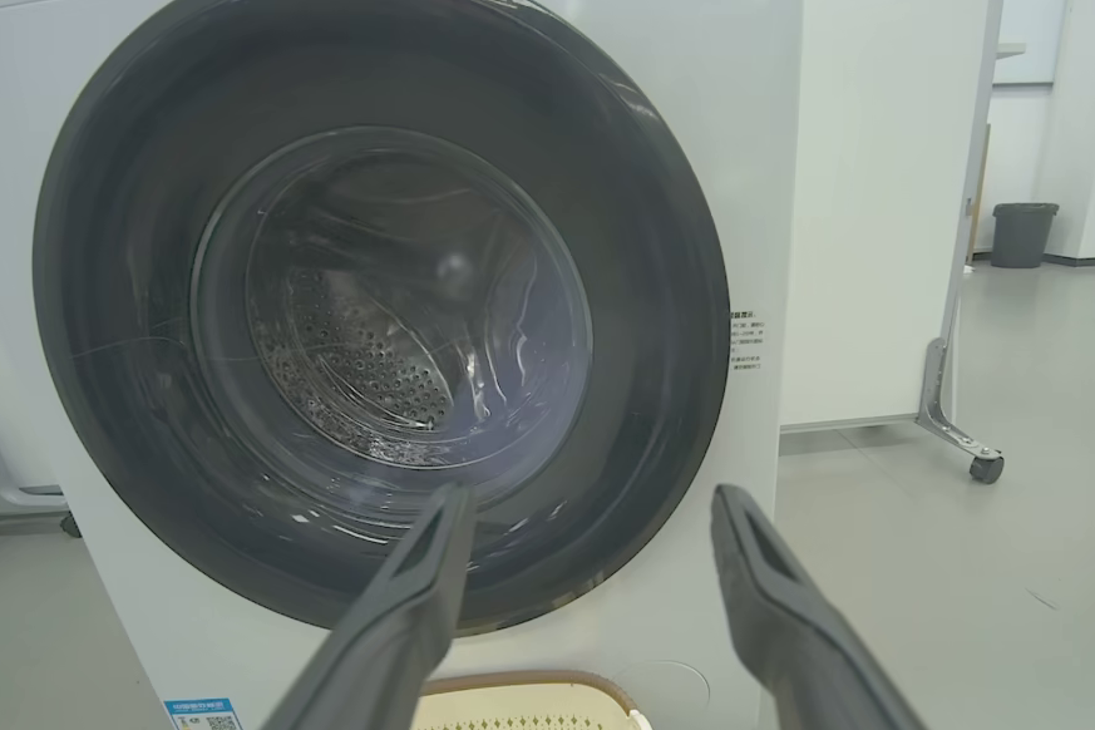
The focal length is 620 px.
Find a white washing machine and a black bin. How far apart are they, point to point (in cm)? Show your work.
White washing machine: at (404, 248), depth ≈ 45.4 cm
Black bin: at (1022, 217), depth ≈ 293.3 cm
Gap in the image plane ≈ 238.9 cm
Depth gap = 293.3 - 45.4 = 247.9 cm
Straight-line distance = sqrt(gap in the image plane^2 + depth gap^2) = sqrt(238.9^2 + 247.9^2) = 344.3 cm
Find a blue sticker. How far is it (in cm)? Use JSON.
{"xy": [208, 725], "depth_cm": 56.9}
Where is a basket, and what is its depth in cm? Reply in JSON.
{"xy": [566, 710], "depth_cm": 56.2}
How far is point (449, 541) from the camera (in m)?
0.097
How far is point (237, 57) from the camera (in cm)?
35.1
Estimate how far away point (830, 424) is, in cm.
122.1
